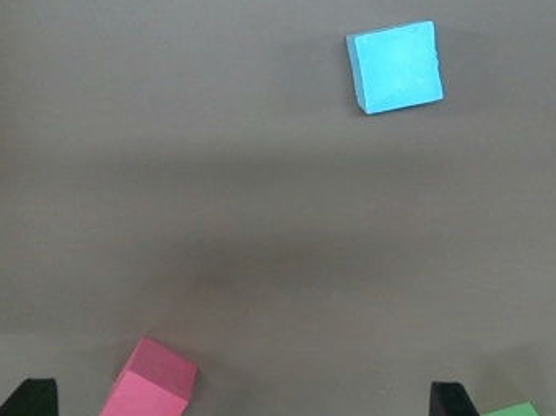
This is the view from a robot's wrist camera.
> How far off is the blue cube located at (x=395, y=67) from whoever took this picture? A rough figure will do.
47 centimetres.
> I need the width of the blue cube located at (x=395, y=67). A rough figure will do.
6 centimetres.
